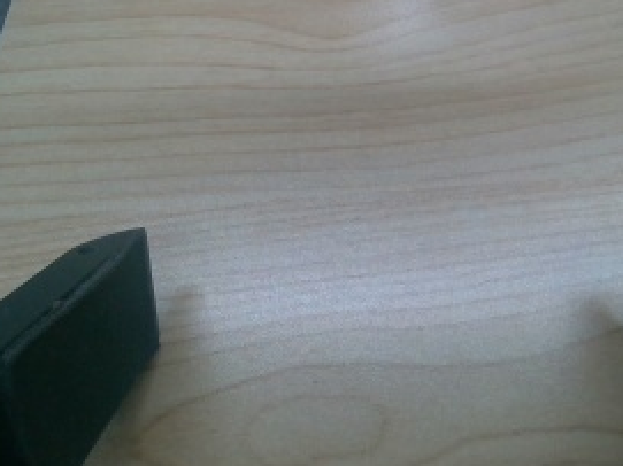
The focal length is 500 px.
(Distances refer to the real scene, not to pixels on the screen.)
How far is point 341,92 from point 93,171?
6.2 centimetres

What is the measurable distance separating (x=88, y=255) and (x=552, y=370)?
8.5 cm

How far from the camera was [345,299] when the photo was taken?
102 millimetres

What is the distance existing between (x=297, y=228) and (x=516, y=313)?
49mm

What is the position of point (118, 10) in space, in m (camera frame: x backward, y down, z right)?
(-0.140, -0.062, -0.053)

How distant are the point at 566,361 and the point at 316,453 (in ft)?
0.17

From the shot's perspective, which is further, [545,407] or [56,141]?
[56,141]

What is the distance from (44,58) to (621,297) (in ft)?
0.49

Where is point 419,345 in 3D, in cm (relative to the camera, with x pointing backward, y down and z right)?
(-9.7, 2.2, 2.1)

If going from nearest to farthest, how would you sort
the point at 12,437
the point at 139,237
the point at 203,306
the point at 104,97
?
the point at 12,437, the point at 139,237, the point at 203,306, the point at 104,97

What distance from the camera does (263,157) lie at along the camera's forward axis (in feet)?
0.39

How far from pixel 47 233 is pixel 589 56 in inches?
5.47

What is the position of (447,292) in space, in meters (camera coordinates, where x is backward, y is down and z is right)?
(-0.101, 0.012, 0.028)

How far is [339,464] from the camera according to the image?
0.294 feet

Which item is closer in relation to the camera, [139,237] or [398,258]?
[139,237]

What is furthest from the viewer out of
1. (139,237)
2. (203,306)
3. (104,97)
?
(104,97)

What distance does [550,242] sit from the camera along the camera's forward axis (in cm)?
10.3

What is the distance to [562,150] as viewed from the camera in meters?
0.11

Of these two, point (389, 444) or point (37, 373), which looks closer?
point (37, 373)

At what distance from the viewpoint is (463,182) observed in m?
0.11

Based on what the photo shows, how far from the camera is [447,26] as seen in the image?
5.15 inches

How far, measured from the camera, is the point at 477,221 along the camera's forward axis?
4.20 inches

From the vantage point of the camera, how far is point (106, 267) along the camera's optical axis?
76 mm
